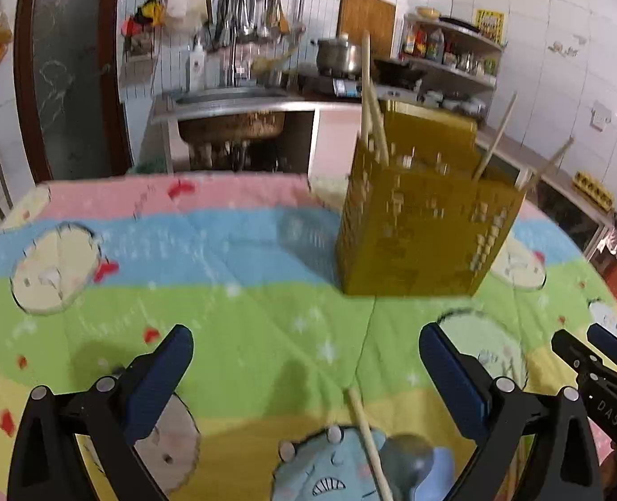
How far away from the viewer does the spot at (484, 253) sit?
around 8.9 inches
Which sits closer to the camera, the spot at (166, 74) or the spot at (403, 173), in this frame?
the spot at (403, 173)
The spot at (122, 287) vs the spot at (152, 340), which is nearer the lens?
the spot at (152, 340)
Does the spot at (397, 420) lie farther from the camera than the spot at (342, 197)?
no
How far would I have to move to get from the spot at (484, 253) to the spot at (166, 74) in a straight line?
around 58.3 inches
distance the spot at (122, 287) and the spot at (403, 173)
around 10.2 inches
